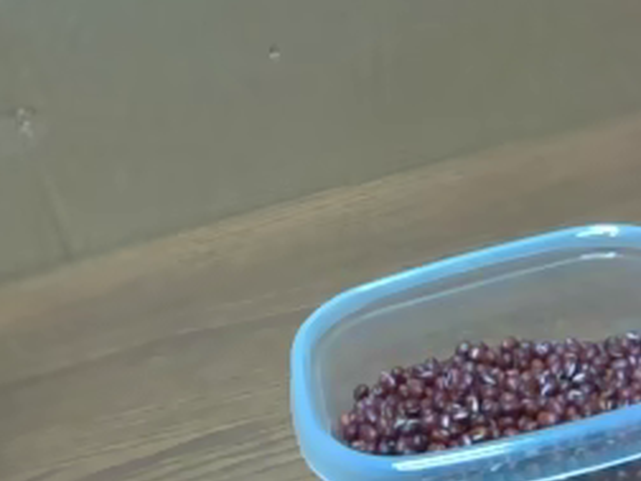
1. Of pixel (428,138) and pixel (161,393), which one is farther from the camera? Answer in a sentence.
Depth comparison of pixel (161,393) and pixel (428,138): the farther is pixel (428,138).
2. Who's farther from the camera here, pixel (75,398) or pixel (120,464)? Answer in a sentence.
In terms of distance to the camera, between pixel (75,398) and pixel (120,464) the larger belongs to pixel (75,398).
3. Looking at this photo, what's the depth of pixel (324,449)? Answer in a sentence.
Pixel (324,449) is at a depth of 27 centimetres.
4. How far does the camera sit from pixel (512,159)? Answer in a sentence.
Along the camera's viewing axis, pixel (512,159) is 60 centimetres out.
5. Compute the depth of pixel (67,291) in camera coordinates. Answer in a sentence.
The depth of pixel (67,291) is 59 centimetres.
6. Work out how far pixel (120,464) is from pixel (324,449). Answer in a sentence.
The estimated distance from pixel (324,449) to pixel (120,464) is 17 centimetres.
